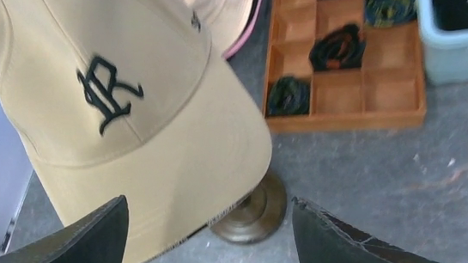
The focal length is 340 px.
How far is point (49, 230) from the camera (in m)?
0.793
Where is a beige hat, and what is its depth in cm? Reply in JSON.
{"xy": [123, 102], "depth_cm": 21.4}
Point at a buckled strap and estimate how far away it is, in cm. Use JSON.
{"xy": [390, 6], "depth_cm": 58.7}
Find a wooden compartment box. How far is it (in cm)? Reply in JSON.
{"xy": [380, 95], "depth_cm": 58.0}
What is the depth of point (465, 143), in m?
0.514
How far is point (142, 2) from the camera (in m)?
0.241
